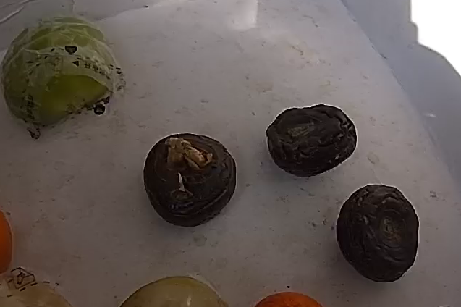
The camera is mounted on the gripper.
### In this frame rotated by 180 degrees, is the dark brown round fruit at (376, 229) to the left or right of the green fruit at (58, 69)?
Left

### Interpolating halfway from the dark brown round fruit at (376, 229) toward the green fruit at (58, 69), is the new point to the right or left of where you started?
Left

